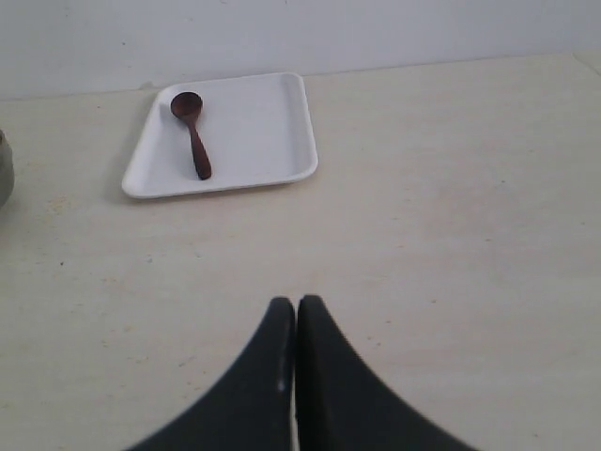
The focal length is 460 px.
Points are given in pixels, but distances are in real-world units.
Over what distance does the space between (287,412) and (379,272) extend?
0.290 m

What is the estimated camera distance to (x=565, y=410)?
0.260 m

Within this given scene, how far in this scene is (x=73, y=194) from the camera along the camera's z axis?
0.473 m

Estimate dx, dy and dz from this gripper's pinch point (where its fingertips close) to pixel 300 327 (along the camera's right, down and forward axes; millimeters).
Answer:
(1, -6, -22)

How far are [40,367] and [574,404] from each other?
0.331 metres

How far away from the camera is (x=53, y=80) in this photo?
66.2cm

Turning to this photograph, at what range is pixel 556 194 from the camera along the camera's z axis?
40.7 centimetres

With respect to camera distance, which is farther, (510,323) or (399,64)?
(399,64)

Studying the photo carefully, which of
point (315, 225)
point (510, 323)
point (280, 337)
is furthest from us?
point (315, 225)

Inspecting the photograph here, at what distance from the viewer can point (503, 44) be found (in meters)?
0.635

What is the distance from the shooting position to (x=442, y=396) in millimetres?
273

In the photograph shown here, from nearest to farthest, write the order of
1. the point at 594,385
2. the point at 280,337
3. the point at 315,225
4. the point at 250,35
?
the point at 280,337 < the point at 594,385 < the point at 315,225 < the point at 250,35

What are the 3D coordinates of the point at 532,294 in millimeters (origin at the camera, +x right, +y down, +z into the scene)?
(163, 61, 324)

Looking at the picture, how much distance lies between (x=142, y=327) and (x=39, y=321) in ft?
0.263

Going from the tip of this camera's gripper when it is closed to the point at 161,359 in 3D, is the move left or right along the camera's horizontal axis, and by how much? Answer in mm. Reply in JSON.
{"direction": "left", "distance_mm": 91}

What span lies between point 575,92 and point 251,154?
38.8cm

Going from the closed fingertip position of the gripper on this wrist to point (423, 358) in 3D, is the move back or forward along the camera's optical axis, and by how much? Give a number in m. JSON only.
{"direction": "forward", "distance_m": 0.172}

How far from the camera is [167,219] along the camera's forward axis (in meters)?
0.427

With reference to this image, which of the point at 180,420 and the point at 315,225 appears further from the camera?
the point at 315,225

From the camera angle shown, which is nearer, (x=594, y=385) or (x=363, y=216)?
(x=594, y=385)

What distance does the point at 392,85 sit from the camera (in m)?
0.609

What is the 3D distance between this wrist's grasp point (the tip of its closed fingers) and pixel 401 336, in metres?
0.205

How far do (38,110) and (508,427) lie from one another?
26.05 inches

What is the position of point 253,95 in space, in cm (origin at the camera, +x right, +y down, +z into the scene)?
(-6.1, -14.7, 61.7)

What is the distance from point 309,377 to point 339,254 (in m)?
0.289

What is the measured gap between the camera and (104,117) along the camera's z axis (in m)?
0.607

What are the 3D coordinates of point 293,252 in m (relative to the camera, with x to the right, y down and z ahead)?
(-0.004, 0.038, 0.378)
